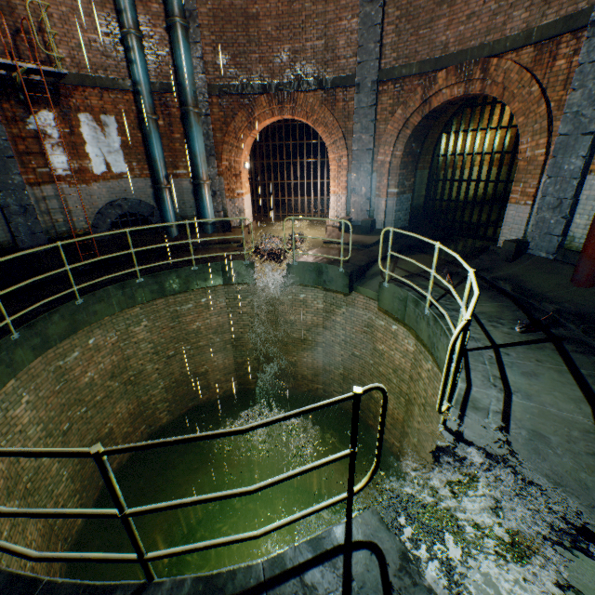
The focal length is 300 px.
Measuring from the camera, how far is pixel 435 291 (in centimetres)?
621

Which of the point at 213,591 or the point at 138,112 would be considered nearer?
the point at 213,591

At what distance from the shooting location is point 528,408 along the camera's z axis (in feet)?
10.6

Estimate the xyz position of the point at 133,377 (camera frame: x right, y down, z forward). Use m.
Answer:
(-4.62, 2.26, 8.38)

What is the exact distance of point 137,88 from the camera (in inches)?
345

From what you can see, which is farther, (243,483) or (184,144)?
(243,483)

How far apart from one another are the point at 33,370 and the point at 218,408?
6.08 metres

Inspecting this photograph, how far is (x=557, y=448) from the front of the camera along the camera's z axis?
2795mm

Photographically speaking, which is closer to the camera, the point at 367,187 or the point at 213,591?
the point at 213,591

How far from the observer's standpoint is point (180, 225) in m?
10.9

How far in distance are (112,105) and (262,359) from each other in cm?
915

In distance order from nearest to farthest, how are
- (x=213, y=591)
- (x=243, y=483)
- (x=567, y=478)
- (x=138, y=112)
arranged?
(x=213, y=591) < (x=567, y=478) < (x=138, y=112) < (x=243, y=483)

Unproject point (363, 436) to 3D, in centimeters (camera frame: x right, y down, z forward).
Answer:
(217, 454, 971)

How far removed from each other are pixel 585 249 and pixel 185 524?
1480 cm

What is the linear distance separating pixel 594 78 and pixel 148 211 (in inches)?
455

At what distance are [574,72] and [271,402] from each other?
466 inches

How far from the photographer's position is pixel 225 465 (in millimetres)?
11953

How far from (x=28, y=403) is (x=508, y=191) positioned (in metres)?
21.8

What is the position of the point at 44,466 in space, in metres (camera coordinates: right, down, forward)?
(-5.06, 3.37, 5.95)

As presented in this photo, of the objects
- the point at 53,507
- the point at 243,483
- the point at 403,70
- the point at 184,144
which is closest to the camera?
the point at 53,507

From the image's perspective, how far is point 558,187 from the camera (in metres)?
6.15

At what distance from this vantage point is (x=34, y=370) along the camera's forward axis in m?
5.85

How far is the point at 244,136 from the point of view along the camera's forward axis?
10430 mm
